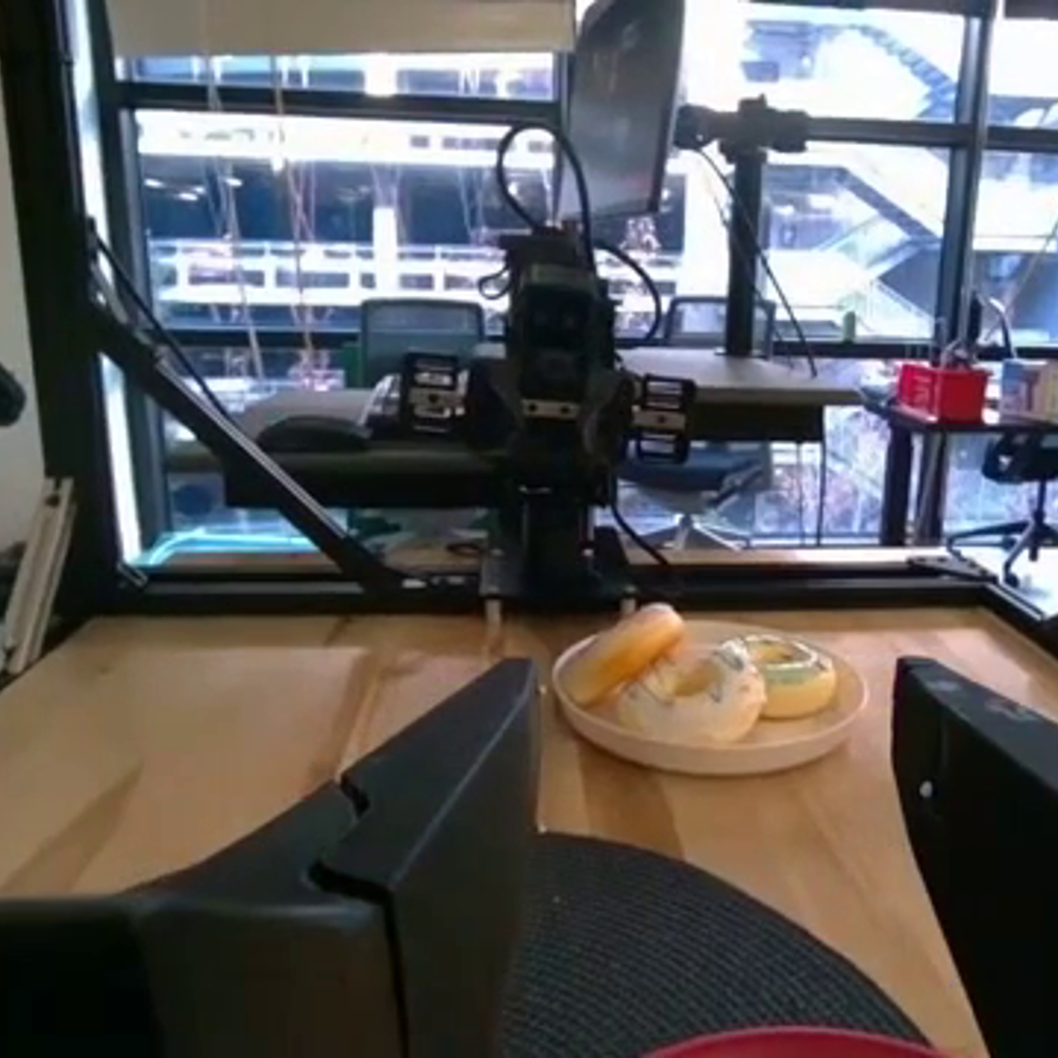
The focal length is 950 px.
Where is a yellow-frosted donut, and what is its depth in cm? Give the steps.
Pixel: (695, 700)
Opposite edges: (621, 693), (762, 693)
Apparent size = 762 - 621 = 141 px
Physical size ~ 7.8 cm
Distance = focal length * physical size / apparent size = 950 * 7.8 / 141 = 52.6 cm
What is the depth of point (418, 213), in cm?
330.0
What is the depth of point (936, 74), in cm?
336.2
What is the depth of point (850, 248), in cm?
346.0
